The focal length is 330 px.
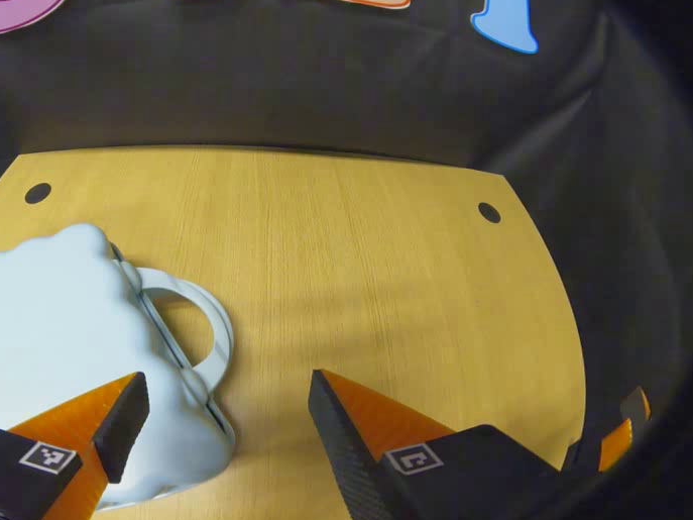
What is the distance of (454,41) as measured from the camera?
31.6 centimetres

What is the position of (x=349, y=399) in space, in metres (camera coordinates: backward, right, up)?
(-0.113, 0.005, -0.059)

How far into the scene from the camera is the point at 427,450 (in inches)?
2.94

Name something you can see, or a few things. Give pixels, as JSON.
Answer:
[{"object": "table", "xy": [373, 283]}, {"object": "suitcase", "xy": [40, 333]}]

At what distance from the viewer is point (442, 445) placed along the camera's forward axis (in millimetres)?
77

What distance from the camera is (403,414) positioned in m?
0.104

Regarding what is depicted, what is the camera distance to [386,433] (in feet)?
0.297

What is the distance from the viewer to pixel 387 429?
0.305 feet

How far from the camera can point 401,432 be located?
9.2cm

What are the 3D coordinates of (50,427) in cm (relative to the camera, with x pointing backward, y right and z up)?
(-5.4, -8.2, -6.3)

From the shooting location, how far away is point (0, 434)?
0.035 metres

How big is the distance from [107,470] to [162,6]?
436mm
